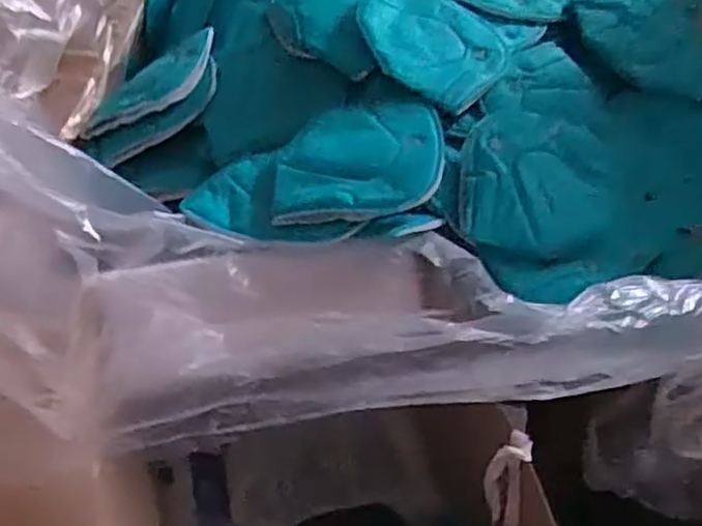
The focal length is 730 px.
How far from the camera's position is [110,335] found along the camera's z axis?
14.80 inches

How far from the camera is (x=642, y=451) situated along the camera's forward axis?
0.452 metres

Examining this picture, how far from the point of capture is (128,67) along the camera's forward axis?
2.159 ft

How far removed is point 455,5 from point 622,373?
11.98 inches

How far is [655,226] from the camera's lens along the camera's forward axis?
493 millimetres

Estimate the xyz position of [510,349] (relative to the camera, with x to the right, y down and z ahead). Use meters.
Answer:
(0.076, 0.041, 0.344)

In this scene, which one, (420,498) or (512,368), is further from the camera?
(420,498)

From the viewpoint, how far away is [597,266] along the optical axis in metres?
0.467

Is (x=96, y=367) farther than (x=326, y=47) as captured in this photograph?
No

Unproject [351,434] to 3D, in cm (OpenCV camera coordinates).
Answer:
(0.0, 12.2, 51.7)

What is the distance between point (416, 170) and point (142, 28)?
14.87 inches

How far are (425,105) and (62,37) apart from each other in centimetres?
31.7

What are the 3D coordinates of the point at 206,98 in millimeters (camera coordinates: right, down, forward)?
(-110, -126, 557)

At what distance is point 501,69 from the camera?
524mm

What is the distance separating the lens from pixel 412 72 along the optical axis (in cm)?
49.0

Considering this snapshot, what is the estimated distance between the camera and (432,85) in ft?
1.616

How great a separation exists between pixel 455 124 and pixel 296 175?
0.118 metres

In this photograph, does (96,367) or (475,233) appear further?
(475,233)

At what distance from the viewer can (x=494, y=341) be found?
0.345 meters

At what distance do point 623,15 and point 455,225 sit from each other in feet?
0.875

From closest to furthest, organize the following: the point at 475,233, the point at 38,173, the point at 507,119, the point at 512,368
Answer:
1. the point at 512,368
2. the point at 38,173
3. the point at 475,233
4. the point at 507,119

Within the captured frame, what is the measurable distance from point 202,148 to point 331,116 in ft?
0.337

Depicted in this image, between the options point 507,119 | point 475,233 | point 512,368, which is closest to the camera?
point 512,368
